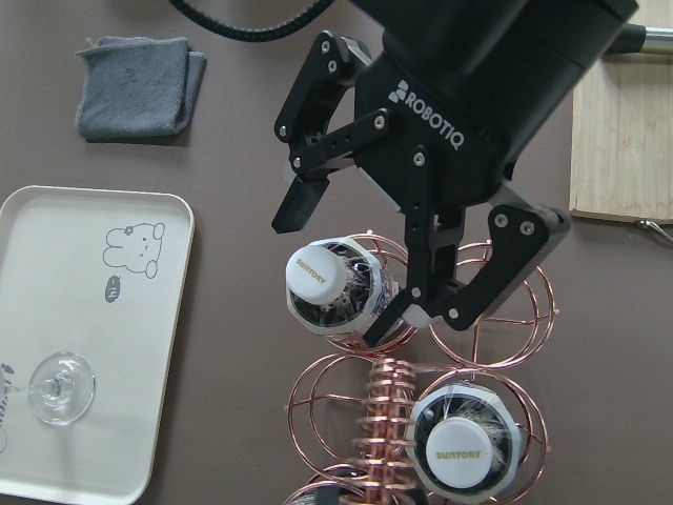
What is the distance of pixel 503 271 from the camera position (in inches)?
7.00

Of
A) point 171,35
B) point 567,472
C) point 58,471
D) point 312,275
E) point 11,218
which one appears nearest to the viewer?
point 312,275

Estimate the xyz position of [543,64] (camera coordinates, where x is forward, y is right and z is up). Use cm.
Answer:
(15.9, 6.7, 6.2)

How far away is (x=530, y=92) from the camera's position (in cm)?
16.4

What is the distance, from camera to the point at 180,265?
502mm

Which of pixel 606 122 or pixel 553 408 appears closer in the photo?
pixel 553 408

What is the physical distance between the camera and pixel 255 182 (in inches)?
20.39

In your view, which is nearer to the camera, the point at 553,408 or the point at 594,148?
the point at 553,408

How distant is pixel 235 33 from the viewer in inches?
9.58

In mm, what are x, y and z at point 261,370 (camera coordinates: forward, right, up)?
(469, -73, -111)

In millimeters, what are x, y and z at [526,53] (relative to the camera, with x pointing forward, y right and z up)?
(158, 61, 65)

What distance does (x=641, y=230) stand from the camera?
46.3 cm

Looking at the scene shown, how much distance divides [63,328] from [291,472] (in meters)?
0.27

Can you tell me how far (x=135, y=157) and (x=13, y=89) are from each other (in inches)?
7.45

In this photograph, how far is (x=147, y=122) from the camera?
532 millimetres

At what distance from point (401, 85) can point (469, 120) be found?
0.098ft

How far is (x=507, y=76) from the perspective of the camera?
163mm

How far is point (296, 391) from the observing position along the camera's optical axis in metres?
0.46

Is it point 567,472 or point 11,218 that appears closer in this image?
point 567,472

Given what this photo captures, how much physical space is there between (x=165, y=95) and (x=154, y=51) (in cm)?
6.2

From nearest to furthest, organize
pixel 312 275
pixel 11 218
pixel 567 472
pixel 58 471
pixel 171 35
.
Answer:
pixel 312 275
pixel 567 472
pixel 58 471
pixel 11 218
pixel 171 35

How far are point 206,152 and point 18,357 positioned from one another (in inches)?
11.23

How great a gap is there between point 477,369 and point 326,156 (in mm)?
286
